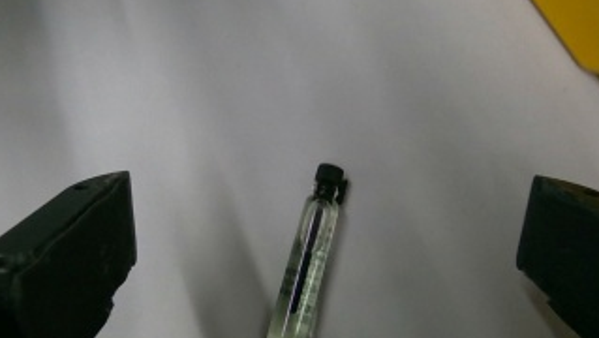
Can you tell if the point at (506, 122) is more than 8.2 centimetres away from the camera? Return a boolean. Answer: true
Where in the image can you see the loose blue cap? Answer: I can't answer that: there isn't a loose blue cap in the photo.
